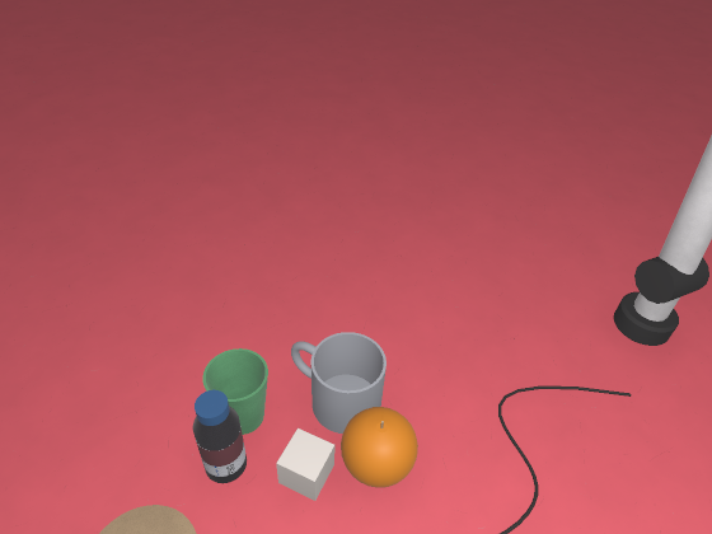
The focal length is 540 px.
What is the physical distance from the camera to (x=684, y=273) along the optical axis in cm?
64.3

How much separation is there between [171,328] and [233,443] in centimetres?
23.9

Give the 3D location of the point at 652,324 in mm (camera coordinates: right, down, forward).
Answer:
(382, 75, 694)

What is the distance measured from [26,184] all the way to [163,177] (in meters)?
0.224

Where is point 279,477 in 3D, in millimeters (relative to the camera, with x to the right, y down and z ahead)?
(-78, 213, 547)

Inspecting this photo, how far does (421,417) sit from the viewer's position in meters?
0.621

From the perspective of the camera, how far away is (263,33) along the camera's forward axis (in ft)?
4.839

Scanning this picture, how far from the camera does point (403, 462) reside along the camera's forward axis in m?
0.521

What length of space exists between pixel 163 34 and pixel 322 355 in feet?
3.924

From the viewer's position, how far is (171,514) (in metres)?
0.526

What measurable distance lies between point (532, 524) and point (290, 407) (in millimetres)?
281

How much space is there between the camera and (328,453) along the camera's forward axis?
53.8 cm

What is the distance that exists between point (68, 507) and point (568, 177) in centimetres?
92.4

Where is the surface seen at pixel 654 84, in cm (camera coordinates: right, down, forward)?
(73.9, -45.2, 133.6)

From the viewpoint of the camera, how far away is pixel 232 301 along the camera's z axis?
741 millimetres

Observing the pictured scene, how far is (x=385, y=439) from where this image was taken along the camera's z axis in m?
0.521

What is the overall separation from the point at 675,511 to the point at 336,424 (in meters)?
0.360

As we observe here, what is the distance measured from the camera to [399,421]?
539mm
